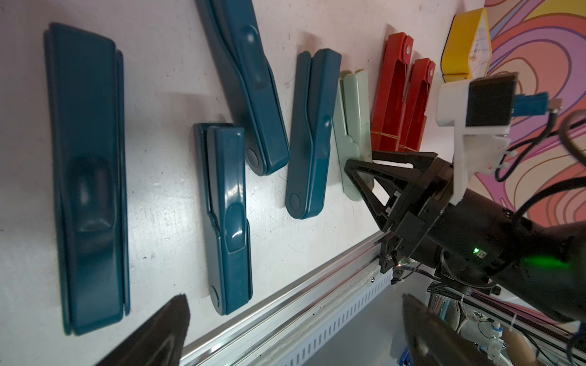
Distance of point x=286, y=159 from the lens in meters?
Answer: 0.175 m.
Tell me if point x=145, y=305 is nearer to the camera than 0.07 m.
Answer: No.
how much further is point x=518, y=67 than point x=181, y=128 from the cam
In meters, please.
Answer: 0.360 m.
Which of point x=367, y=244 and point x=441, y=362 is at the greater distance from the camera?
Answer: Point x=367, y=244.
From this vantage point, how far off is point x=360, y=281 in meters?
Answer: 0.367 m.
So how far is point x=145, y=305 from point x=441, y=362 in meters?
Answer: 0.180 m.
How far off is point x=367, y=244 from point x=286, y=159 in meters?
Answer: 0.250 m.
